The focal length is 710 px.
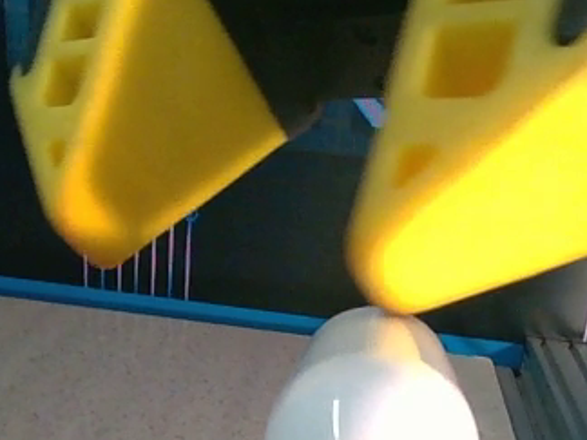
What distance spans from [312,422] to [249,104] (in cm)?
10.7

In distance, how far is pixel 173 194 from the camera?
138 mm

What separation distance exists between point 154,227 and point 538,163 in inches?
3.00

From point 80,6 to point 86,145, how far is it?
0.030m

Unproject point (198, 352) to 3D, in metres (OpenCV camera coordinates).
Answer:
(-0.084, 0.119, 0.631)

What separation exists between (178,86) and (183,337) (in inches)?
21.32

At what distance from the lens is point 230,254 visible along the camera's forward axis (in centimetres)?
74.4

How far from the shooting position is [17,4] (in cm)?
71.3

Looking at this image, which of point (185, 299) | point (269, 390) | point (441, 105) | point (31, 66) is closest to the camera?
point (441, 105)

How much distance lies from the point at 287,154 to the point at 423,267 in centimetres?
62.8

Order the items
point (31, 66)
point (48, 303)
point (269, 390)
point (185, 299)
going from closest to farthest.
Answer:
point (31, 66)
point (269, 390)
point (48, 303)
point (185, 299)

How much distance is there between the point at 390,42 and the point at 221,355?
1.642ft

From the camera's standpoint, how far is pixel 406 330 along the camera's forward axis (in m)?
0.080

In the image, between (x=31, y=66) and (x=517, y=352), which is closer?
(x=31, y=66)

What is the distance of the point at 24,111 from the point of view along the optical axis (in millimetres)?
135

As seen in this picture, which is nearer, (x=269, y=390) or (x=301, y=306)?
(x=269, y=390)

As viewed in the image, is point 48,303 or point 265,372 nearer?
point 265,372

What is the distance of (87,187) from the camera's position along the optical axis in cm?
12.2

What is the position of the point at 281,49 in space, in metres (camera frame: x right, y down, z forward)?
(-0.002, -0.038, 0.166)

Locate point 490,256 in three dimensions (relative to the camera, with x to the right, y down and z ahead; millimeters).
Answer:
(25, 5, 89)

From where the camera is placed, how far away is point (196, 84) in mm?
144

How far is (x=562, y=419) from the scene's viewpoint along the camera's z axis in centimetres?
55.5

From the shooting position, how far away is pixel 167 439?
1.623 ft
